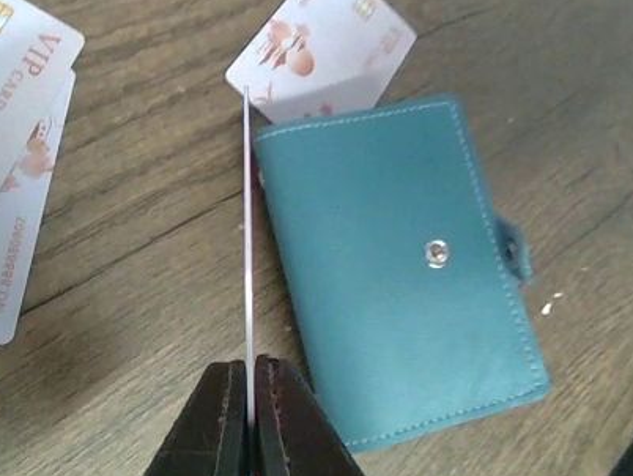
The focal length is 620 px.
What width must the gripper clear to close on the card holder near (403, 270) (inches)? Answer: The estimated width of the card holder near (403, 270) is 3.2 inches.
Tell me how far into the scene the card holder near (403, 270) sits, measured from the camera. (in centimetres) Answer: Along the camera's viewing axis, the card holder near (403, 270) is 19.7 centimetres out.
